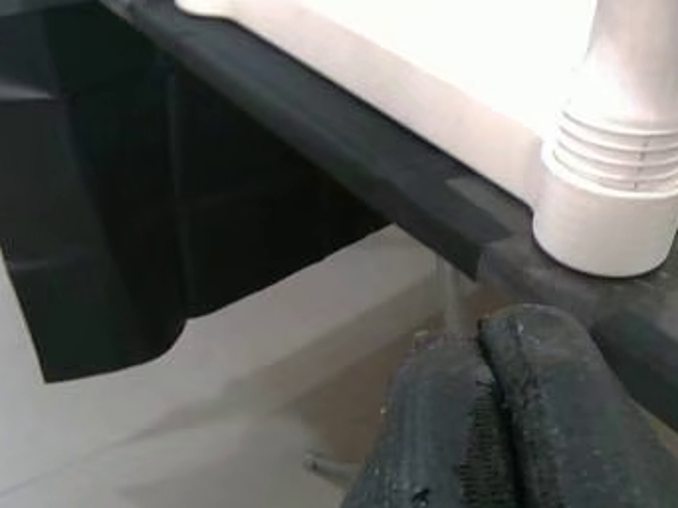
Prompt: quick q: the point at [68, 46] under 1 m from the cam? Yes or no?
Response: yes

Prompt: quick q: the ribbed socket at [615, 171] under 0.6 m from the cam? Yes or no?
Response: yes

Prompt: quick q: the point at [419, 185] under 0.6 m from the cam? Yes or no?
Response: yes

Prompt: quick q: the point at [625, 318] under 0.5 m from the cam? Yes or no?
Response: yes

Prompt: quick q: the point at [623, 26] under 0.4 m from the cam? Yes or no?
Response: yes

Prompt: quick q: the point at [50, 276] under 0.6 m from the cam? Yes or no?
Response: no

